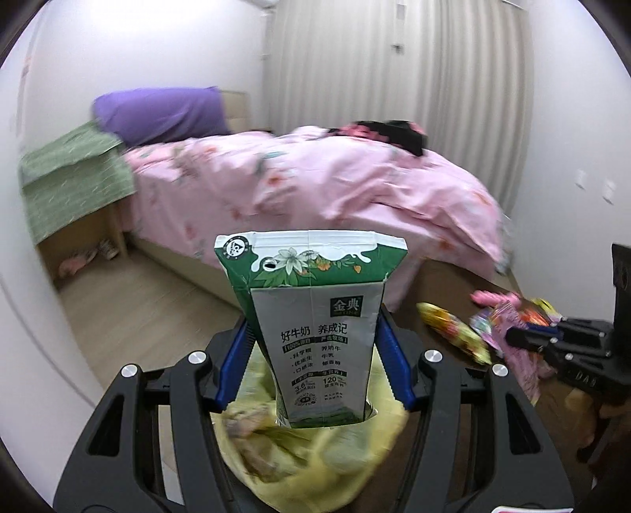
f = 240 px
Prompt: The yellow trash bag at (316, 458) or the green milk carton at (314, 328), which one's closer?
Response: The green milk carton

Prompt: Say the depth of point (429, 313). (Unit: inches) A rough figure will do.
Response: 13 in

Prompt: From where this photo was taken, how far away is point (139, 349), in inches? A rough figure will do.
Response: 29 in

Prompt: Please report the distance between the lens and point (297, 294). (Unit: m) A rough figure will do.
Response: 0.09 m

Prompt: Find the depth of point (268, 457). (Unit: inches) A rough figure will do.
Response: 7 in

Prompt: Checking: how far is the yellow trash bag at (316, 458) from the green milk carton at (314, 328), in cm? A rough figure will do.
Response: 19 cm

